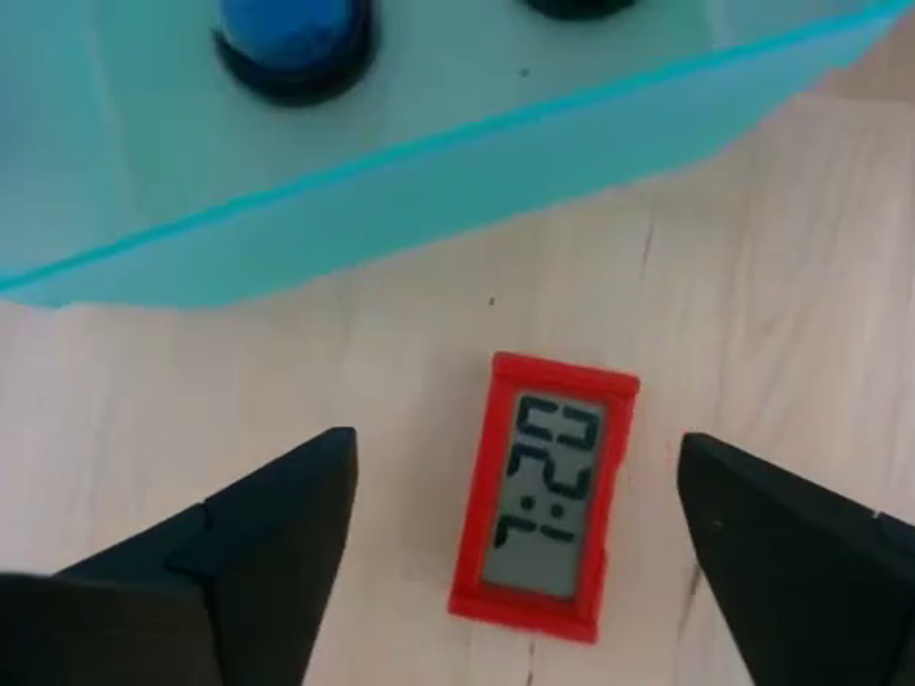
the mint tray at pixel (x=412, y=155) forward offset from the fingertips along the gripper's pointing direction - 0.6 cm
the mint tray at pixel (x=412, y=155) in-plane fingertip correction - 1.7 cm left, 5.1 cm up
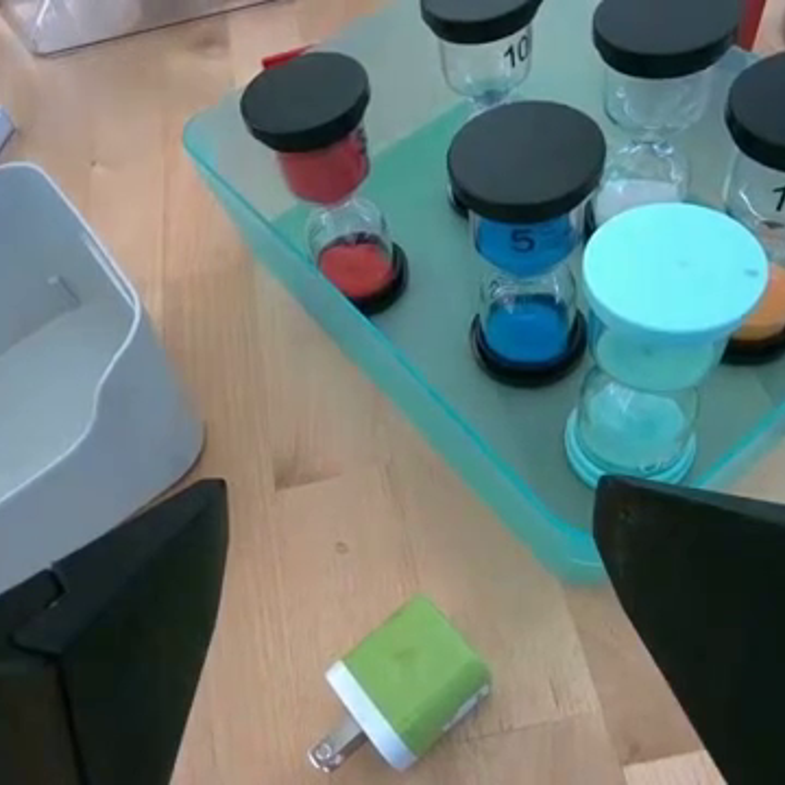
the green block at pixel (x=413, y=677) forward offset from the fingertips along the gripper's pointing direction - 6.4 cm
